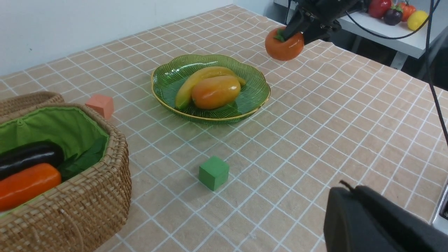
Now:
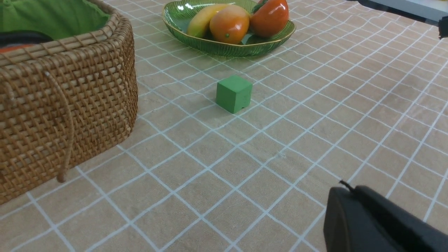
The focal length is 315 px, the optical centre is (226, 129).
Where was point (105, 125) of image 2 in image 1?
[106, 225]
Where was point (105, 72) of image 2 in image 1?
[106, 192]
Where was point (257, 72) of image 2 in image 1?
[236, 139]
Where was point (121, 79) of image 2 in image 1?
[118, 192]
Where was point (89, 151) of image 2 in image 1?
[94, 246]
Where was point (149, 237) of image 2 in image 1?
out of view
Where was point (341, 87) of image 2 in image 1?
[307, 154]
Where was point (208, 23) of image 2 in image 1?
[192, 92]
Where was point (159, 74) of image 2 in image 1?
[149, 148]
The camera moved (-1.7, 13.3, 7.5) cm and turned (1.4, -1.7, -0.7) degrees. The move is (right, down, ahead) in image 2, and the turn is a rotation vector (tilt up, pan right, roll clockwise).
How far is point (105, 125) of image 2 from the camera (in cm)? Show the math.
In image 1: (106, 225)
Lens distortion: small
With the camera's turn undone = (106, 225) rotated by (-1.4, 1.7, 0.7) degrees = (115, 231)
Shift in y = 231 - 125 = 106 px
Pixels from centre = 231 - 129 = 102 px
Depth = (focal length * move down - pixels from centre * move ahead) / shift = (315 * 13.3 - 102 * 7.5) / 106 = (4189.5 - 765) / 106 = 3424.5 / 106 = 32.3 cm
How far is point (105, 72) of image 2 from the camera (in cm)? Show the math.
In image 1: (106, 192)
Lens distortion: small
With the camera's turn undone = (106, 192) rotated by (-1.4, 1.7, 0.7) degrees = (115, 198)
Shift in y = 198 - 72 = 126 px
Pixels from centre = 198 - 129 = 69 px
Depth = (focal length * move down - pixels from centre * move ahead) / shift = (315 * 13.3 - 69 * 7.5) / 126 = (4189.5 - 517.5) / 126 = 3672 / 126 = 29.1 cm
